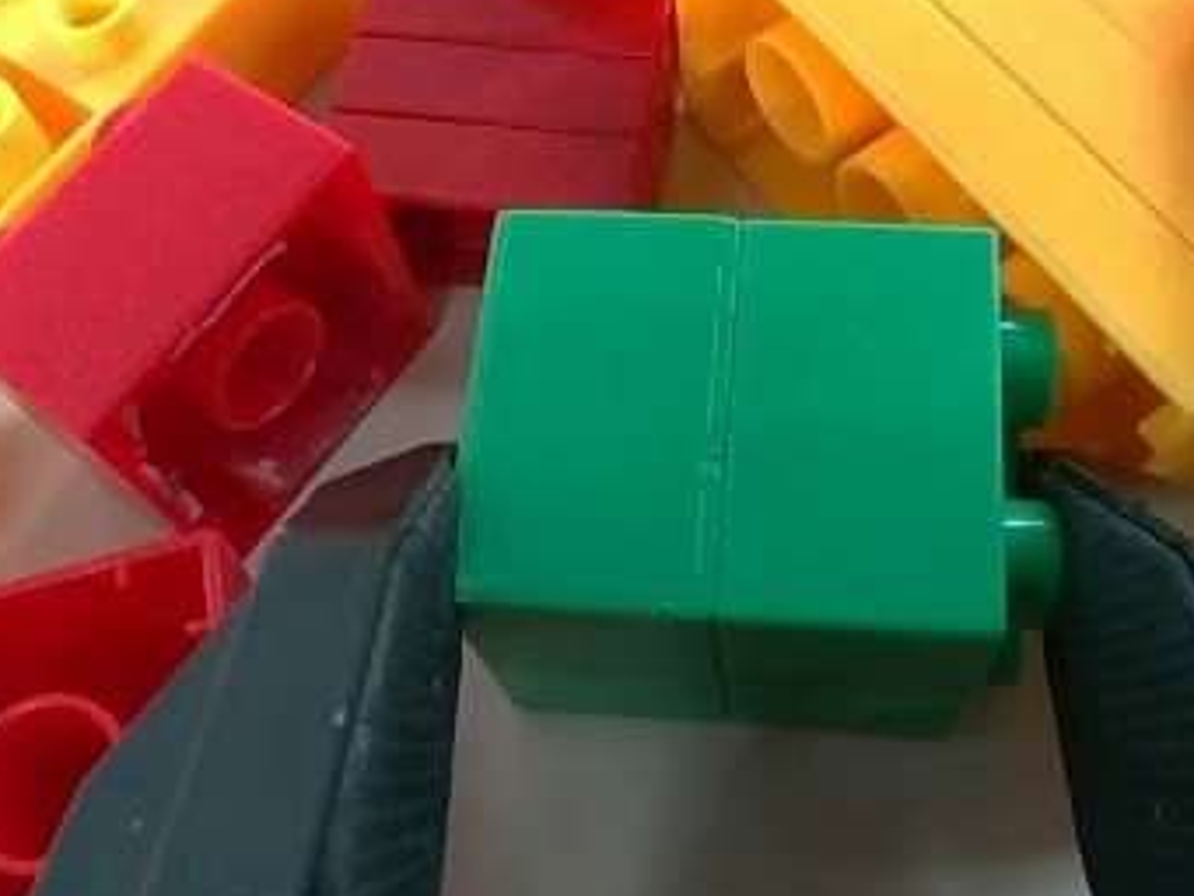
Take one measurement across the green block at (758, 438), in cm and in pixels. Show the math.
True span ≈ 3.8 cm
Edge pixels: (745, 722), (769, 222)
Span in the image = √((769 - 745)² + (722 - 222)²) = 501 px
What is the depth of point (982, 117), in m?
0.10
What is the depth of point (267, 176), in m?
0.11
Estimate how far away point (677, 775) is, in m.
0.11
